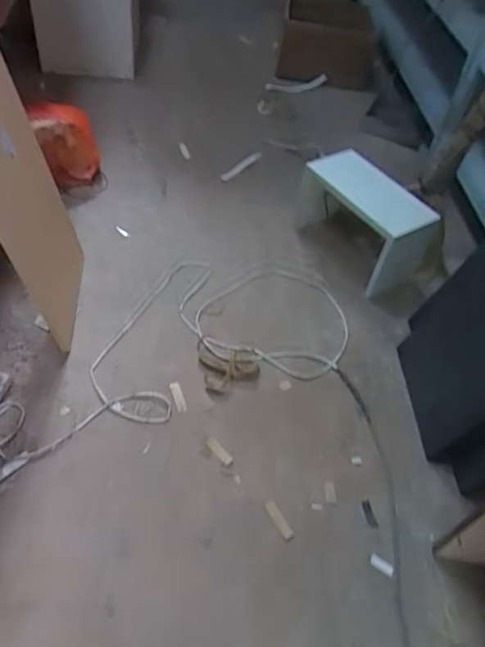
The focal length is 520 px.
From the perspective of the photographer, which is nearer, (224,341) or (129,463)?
(129,463)

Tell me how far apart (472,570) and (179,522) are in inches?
23.01

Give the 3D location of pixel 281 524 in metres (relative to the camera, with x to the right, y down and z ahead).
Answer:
(0.081, 0.419, 1.077)

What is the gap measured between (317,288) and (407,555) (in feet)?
2.38

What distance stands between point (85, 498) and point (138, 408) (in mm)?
227

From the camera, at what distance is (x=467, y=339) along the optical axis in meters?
1.21

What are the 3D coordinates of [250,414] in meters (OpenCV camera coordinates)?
(0.018, 0.216, 1.221)

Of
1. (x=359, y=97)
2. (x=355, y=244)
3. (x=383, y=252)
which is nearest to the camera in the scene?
(x=383, y=252)

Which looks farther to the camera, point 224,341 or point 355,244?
point 355,244

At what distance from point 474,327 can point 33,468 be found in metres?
1.03

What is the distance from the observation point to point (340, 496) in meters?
1.11

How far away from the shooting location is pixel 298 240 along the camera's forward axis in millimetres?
1676

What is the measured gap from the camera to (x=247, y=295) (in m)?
1.45

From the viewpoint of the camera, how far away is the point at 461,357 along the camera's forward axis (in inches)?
48.10

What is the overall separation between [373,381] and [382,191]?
0.53 m

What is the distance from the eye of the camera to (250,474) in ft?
3.70

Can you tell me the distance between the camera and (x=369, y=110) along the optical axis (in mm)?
2009

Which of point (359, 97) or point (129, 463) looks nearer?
point (129, 463)

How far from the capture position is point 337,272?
1.65 metres

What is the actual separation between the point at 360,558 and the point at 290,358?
19.56 inches

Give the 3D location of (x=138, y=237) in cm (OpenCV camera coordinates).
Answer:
(-32.1, -26.3, 159.0)

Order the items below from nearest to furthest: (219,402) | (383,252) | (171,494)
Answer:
(171,494) < (219,402) < (383,252)

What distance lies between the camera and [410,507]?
1110 mm
